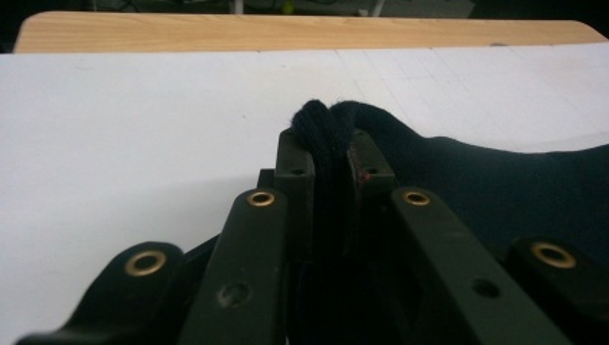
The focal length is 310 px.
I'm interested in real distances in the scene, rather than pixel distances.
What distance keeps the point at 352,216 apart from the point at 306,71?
0.726 feet

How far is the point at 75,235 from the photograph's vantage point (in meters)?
0.16

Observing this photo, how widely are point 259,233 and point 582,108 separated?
16.73 inches

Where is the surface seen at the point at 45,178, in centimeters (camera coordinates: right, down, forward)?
(-14.7, 0.4, 17.6)

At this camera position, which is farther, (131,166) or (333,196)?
(131,166)

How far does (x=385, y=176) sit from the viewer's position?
0.08 meters

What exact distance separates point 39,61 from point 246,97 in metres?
0.15

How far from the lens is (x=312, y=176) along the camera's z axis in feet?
0.28

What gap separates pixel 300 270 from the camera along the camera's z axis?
97mm

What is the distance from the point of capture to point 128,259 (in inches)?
2.46

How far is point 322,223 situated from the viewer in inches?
3.79

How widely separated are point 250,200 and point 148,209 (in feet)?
0.42

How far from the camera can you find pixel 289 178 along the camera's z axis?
83 millimetres

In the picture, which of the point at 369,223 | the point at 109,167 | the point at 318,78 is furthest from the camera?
the point at 318,78

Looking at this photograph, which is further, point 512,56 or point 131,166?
point 512,56

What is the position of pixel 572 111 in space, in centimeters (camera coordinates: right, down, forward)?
(28.9, -6.5, 33.0)

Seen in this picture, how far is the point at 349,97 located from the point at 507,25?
383 mm

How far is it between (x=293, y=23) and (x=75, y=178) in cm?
28.3

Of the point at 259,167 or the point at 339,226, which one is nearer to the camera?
the point at 339,226

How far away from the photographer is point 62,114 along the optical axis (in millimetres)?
205

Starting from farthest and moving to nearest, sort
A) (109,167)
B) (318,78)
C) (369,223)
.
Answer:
(318,78)
(109,167)
(369,223)

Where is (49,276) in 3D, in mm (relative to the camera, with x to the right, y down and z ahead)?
(-122, 50, 148)

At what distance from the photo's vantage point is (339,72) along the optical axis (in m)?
0.29
